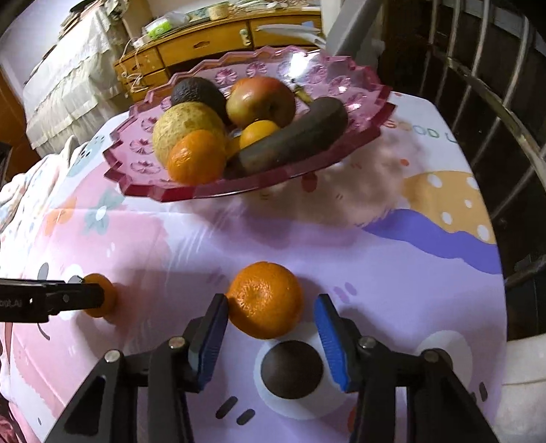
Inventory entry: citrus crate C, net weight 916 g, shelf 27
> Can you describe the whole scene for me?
A black gripper is reaching over a table with a colorful patterned cloth, with a round orange fruit at its fingertips. Behind it sits a pink perforated basket holding several fruits and a long dark item. A wooden piece of furniture with drawers stands in the background.
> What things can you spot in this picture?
There is a pink basket of fruit and dark produce, an orange fruit between black gripper fingers, another orange item at the left, a patterned tablecloth and a wooden drawer unit.
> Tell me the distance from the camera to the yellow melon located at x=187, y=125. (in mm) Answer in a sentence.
Relative to the camera, the yellow melon located at x=187, y=125 sits at a depth of 149 mm.
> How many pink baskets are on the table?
There is one pink basket on the table.
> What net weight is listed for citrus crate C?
916 g
